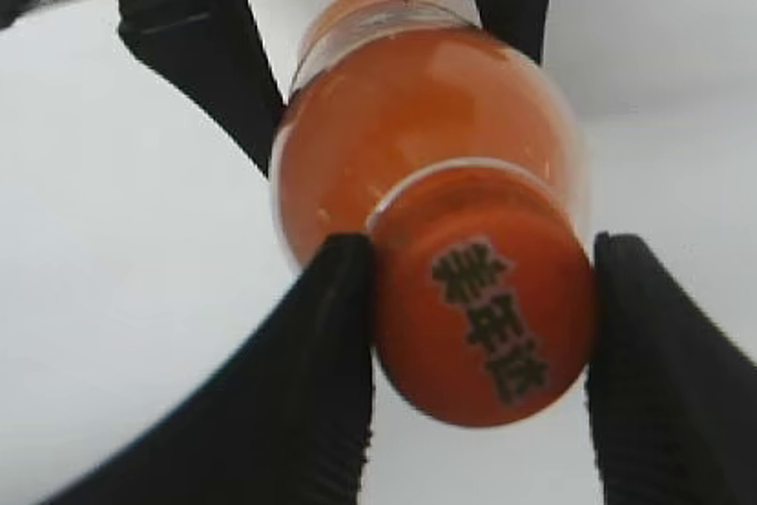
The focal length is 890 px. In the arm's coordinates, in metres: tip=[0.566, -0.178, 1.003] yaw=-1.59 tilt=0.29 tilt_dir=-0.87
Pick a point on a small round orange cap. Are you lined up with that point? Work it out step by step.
Small round orange cap: pixel (487, 323)
Going straight down, the gripper lands at: (486, 311)
Gap right in the image ≈ -0.003 m
Gap up in the image ≈ 0.004 m
Image right, in the arm's axes = (cos(yaw), sin(yaw)) = (cos(-1.59), sin(-1.59)) = (-0.019, -1.000)
Image up, in the arm's axes = (-sin(yaw), cos(yaw)) = (1.000, -0.019)
Move = gap right × image right + gap up × image up = -0.003 × (-0.019, -1.000) + 0.004 × (1.000, -0.019) = (0.004, 0.003) m
Goal = tip + move = (0.566, -0.178) + (0.004, 0.003) = (0.570, -0.175) m
Length of the move = √(0.004² + 0.003²) = 0.005 m
Lined up (within 0.02 m)? 0.005 < 0.02, so yes
